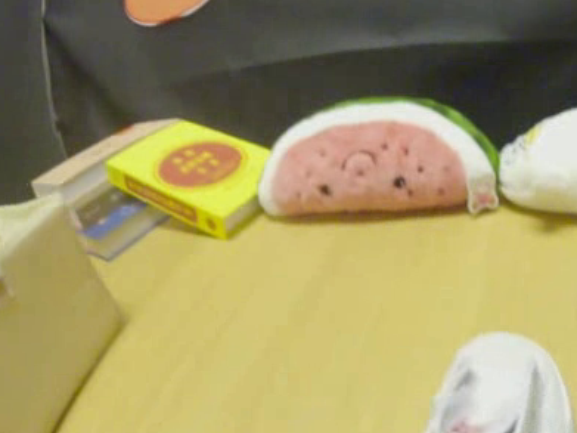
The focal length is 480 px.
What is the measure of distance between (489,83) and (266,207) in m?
0.415

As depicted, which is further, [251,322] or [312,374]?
[251,322]

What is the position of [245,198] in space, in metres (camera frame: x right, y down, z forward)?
(-0.061, -0.028, 0.658)

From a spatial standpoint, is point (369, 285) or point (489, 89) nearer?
point (369, 285)

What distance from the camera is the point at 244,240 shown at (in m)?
0.650

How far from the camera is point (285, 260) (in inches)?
22.01

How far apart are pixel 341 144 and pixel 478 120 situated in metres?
0.312

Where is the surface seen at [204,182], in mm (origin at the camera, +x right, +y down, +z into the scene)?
(-129, -57, 691)

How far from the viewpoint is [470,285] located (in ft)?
1.320

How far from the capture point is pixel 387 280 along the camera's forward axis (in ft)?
1.492

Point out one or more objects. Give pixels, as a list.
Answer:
- cream storage box (8, 333)

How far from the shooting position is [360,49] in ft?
2.561

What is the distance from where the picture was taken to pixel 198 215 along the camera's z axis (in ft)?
2.129

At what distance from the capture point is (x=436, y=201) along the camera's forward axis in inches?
21.55

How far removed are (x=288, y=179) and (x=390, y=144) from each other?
0.448 feet

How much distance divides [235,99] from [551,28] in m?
0.597

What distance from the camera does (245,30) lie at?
34.33 inches

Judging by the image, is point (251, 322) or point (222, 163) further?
point (222, 163)
